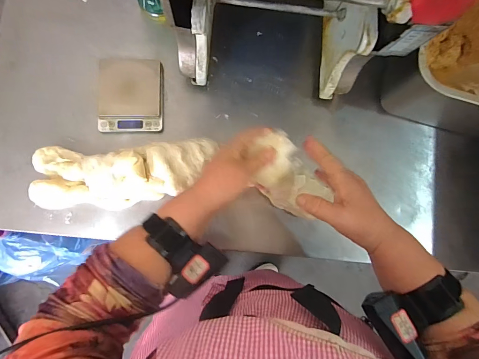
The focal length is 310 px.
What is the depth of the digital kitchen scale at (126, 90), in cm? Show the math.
Edges: (130, 58), (130, 132)
True size ≈ 12.6 cm
Apparent size = 132 − 58 = 74 px
Depth = focal length × true size / apparent size = 310 × 12.6 / 74 = 52.8 cm
